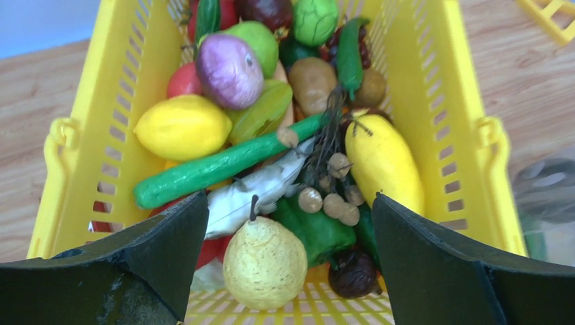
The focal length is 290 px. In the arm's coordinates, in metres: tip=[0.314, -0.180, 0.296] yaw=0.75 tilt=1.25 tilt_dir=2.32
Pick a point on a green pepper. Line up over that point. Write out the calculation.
Green pepper: at (326, 236)
Going straight down, the gripper lands at: (291, 229)
Offset right in the image ≈ 0.033 m
Offset up in the image ≈ -0.002 m
Image right, in the arm's axes = (cos(yaw), sin(yaw)) = (cos(0.75), sin(0.75)) = (0.732, 0.682)
Image up, in the arm's axes = (-sin(yaw), cos(yaw)) = (-0.682, 0.732)
Move = offset right × image right + offset up × image up = 0.033 × (0.732, 0.682) + (-0.002) × (-0.682, 0.732) = (0.026, 0.021) m
Goal = tip + move = (0.314, -0.180) + (0.026, 0.021) = (0.340, -0.159) m
Length of the move = √(0.026² + 0.021²) = 0.033 m
Lined up before the move (within 0.02 m)? 0.033 ≥ 0.02, so no
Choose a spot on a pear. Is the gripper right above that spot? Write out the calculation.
Pear: at (264, 257)
Going straight down, the gripper lands at: (291, 229)
Offset right in the image ≈ -0.020 m
Offset up in the image ≈ -0.024 m
Image right, in the arm's axes = (cos(yaw), sin(yaw)) = (cos(0.75), sin(0.75)) = (0.732, 0.682)
Image up, in the arm's axes = (-sin(yaw), cos(yaw)) = (-0.682, 0.732)
Move = offset right × image right + offset up × image up = -0.020 × (0.732, 0.682) + (-0.024) × (-0.682, 0.732) = (0.002, -0.031) m
Goal = tip + move = (0.314, -0.180) + (0.002, -0.031) = (0.316, -0.211) m
Length of the move = √(0.002² + (-0.031)²) = 0.031 m
Lined up (within 0.02 m)? 0.031 ≥ 0.02, so no
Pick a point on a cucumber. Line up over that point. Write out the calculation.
Cucumber: at (188, 177)
Going straight down, the gripper lands at: (291, 229)
Offset right in the image ≈ -0.095 m
Offset up in the image ≈ 0.048 m
Image right, in the arm's axes = (cos(yaw), sin(yaw)) = (cos(0.75), sin(0.75)) = (0.732, 0.682)
Image up, in the arm's axes = (-sin(yaw), cos(yaw)) = (-0.682, 0.732)
Move = offset right × image right + offset up × image up = -0.095 × (0.732, 0.682) + 0.048 × (-0.682, 0.732) = (-0.102, -0.030) m
Goal = tip + move = (0.314, -0.180) + (-0.102, -0.030) = (0.212, -0.210) m
Length of the move = √((-0.102)² + (-0.030)²) = 0.106 m
Lined up before the move (within 0.02 m)? 0.106 ≥ 0.02, so no
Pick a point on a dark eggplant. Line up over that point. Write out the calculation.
Dark eggplant: at (280, 15)
Going straight down, the gripper lands at: (291, 229)
Offset right in the image ≈ -0.016 m
Offset up in the image ≈ 0.265 m
Image right, in the arm's axes = (cos(yaw), sin(yaw)) = (cos(0.75), sin(0.75)) = (0.732, 0.682)
Image up, in the arm's axes = (-sin(yaw), cos(yaw)) = (-0.682, 0.732)
Move = offset right × image right + offset up × image up = -0.016 × (0.732, 0.682) + 0.265 × (-0.682, 0.732) = (-0.192, 0.183) m
Goal = tip + move = (0.314, -0.180) + (-0.192, 0.183) = (0.122, 0.003) m
Length of the move = √((-0.192)² + 0.183²) = 0.265 m
Lined up before the move (within 0.02 m)? 0.265 ≥ 0.02, so no
